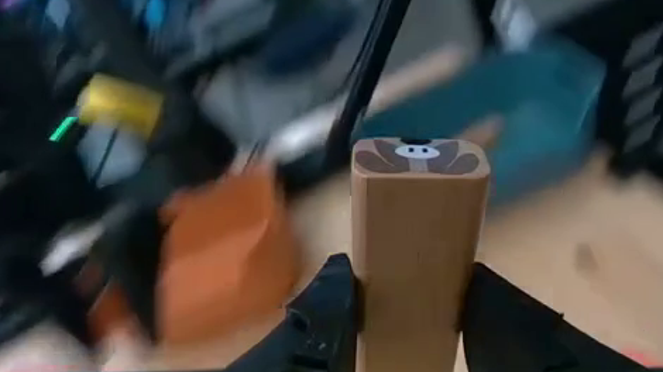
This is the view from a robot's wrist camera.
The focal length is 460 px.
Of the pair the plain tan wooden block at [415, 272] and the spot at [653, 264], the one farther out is the spot at [653, 264].
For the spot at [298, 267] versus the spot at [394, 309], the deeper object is the spot at [298, 267].
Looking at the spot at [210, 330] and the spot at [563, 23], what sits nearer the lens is the spot at [210, 330].
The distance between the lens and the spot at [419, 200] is 85 mm.
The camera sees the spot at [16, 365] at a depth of 534 mm.
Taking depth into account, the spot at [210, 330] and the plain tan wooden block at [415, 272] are 382 mm apart.
